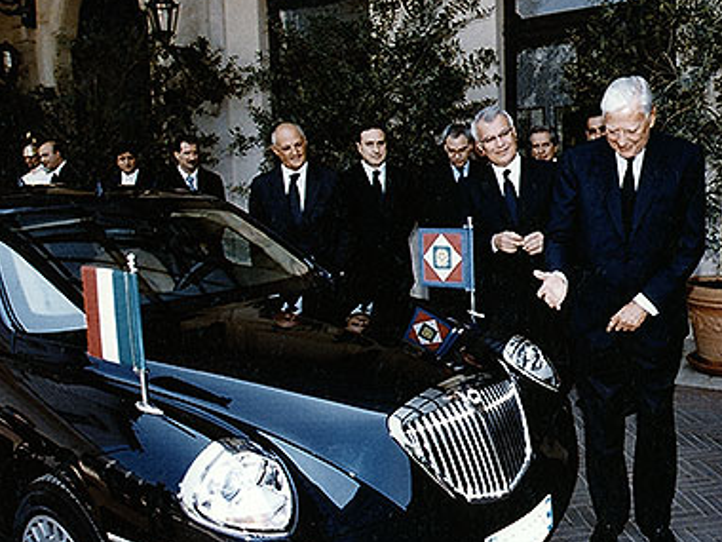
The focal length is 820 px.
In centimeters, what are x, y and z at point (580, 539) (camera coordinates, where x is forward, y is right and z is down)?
(360, 98, 120)

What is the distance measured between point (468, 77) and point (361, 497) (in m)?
6.49

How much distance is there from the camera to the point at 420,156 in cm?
793

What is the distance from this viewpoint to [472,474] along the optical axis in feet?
8.55

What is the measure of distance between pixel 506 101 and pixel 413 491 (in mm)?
6918

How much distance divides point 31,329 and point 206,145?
8784 millimetres

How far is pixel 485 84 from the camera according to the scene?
8380 mm

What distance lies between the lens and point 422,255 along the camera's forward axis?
4203mm

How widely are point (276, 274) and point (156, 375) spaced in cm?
115

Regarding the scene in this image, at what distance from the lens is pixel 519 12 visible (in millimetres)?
8620

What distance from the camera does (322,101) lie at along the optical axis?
8353mm

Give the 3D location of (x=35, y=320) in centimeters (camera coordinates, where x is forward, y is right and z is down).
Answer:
(306, -118, 18)

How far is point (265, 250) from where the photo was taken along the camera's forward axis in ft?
13.1

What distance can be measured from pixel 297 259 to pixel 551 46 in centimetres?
544

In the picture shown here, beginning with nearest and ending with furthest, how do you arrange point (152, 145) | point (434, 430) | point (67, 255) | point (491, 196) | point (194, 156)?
point (434, 430), point (67, 255), point (491, 196), point (194, 156), point (152, 145)

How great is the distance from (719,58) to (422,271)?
3.04 meters

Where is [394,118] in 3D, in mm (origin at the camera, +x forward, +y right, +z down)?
(8245, 343, -1532)

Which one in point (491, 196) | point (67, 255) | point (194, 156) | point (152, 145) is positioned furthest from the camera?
point (152, 145)

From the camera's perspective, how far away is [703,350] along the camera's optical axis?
20.1 ft

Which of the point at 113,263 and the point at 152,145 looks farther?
the point at 152,145

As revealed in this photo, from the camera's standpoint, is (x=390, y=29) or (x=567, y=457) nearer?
(x=567, y=457)

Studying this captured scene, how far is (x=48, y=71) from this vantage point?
50.7ft

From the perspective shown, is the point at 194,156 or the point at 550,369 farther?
the point at 194,156
